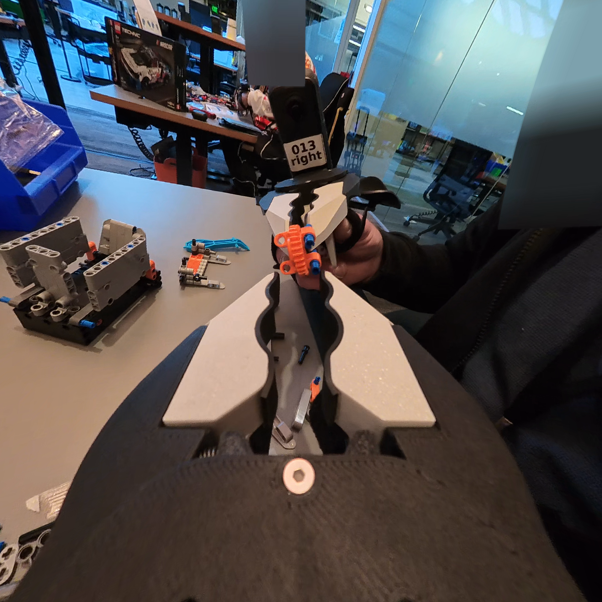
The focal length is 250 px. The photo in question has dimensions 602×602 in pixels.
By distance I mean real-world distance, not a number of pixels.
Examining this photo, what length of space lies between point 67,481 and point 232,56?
21.942 ft

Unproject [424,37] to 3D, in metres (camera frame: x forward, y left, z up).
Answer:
(2.376, -1.161, 2.479)

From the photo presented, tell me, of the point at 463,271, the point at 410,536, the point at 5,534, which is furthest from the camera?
the point at 463,271

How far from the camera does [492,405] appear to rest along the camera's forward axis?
0.763ft

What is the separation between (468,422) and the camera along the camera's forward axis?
6.2 cm

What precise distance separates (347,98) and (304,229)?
2013 millimetres

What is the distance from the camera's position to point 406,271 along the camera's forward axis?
13.61 inches

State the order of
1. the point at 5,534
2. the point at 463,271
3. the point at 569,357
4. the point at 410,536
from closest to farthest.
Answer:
1. the point at 410,536
2. the point at 5,534
3. the point at 569,357
4. the point at 463,271

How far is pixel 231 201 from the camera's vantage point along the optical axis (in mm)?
543

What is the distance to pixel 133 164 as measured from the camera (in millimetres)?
2276

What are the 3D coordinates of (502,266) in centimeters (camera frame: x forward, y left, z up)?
(25.2, -20.1, 3.4)

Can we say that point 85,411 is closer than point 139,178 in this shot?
Yes

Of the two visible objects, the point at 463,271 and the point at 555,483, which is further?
the point at 463,271

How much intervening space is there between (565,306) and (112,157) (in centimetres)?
308.1

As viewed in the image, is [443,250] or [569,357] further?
[443,250]

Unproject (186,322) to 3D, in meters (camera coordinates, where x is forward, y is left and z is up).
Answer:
(0.278, 0.126, -0.024)

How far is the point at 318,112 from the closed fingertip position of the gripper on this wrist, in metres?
0.174

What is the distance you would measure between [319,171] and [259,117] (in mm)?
1568

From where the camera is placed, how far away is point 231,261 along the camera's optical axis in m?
0.383

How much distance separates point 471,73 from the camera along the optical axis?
6.264ft

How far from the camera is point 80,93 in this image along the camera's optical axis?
3.485m

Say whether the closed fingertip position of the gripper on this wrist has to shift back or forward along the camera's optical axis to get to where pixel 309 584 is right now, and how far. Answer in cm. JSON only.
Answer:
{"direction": "back", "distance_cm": 11.4}

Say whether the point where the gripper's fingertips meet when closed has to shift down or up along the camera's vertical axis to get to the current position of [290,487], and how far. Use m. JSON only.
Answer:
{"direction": "down", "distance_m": 0.053}

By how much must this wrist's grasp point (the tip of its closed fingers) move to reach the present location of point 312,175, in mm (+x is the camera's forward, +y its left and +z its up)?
(100, -11, 109)

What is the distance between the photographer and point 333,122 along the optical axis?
1.724m

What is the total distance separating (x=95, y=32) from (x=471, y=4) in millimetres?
4709

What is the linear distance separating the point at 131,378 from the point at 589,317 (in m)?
0.380
